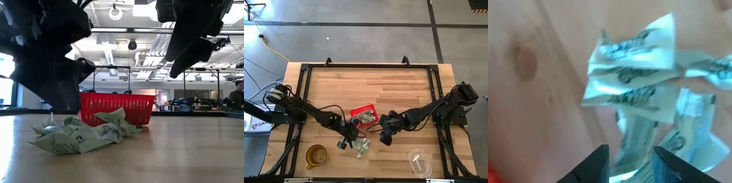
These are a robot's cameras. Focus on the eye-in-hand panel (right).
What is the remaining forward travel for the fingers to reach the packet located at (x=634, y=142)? Something like 2.4 cm.
